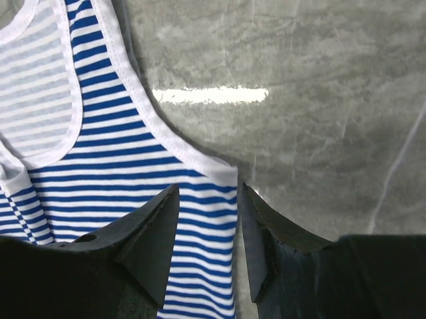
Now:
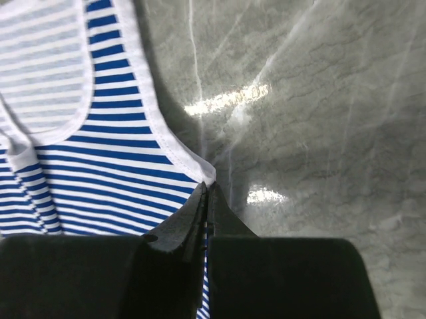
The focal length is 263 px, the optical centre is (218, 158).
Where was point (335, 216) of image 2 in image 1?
out of view
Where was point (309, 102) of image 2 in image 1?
out of view
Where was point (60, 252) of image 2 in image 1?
on the gripper
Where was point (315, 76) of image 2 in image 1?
out of view
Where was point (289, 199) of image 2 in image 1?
out of view
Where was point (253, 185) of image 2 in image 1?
out of view
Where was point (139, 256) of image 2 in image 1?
on the gripper
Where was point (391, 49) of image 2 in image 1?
out of view
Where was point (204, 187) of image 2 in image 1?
moved
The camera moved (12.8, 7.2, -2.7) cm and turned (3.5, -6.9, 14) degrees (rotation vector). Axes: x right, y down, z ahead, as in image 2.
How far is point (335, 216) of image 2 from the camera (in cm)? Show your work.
Same point in image 1: out of view, so can't triangulate
Depth ≈ 15.5 cm
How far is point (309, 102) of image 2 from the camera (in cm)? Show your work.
Same point in image 1: out of view, so can't triangulate
Depth ≈ 14.4 cm
